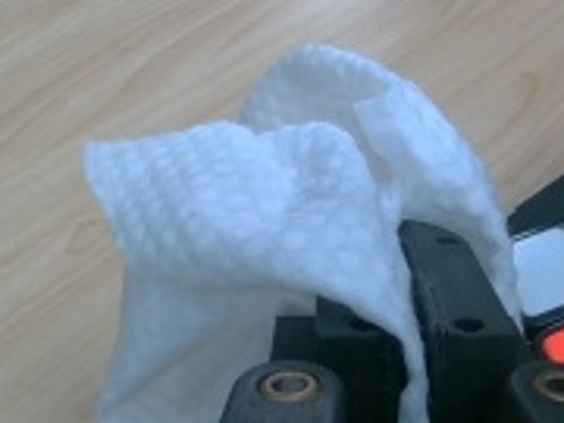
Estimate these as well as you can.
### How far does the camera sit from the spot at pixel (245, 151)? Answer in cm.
9.9cm.

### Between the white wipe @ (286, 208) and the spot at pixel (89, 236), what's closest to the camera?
I'd say the white wipe @ (286, 208).

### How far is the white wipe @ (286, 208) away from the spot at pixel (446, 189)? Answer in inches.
roughly 0.9in

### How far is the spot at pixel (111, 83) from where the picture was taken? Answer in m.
Depth: 0.299m.

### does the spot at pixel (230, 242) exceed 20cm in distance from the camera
nope

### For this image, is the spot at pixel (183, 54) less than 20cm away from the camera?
nope

